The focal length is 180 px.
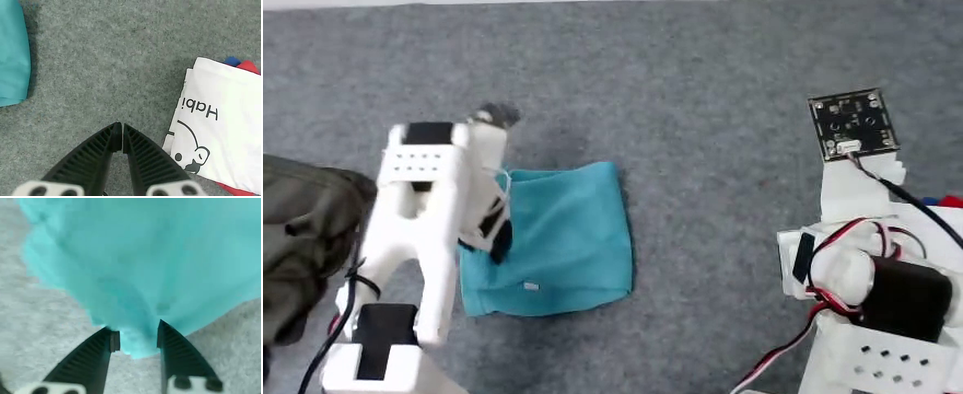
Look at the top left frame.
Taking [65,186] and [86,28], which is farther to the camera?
[86,28]

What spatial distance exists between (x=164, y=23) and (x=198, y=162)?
0.22 meters

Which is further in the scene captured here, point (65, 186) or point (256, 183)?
point (256, 183)

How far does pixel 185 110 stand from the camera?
0.896 feet

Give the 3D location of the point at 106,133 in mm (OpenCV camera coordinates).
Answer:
(-15, 25, 125)

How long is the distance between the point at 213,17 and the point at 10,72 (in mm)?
323

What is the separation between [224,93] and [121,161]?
0.18m

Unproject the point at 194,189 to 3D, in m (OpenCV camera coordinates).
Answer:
(0.026, 0.037, 0.073)

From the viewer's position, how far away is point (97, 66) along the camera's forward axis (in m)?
0.28

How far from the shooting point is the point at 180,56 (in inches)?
11.91

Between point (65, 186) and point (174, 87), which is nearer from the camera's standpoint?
point (65, 186)

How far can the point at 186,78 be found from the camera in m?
0.29

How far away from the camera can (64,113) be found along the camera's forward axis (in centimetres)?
27.3

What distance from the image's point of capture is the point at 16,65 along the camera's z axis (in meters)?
0.25

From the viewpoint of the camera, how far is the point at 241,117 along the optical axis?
0.27 m

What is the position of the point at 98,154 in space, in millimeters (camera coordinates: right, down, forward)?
(-17, 31, 101)

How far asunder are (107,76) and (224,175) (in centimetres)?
22.4

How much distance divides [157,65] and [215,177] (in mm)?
187

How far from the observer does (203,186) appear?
29.6cm

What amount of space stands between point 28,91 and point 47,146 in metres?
0.08

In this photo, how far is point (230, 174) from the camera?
0.27m
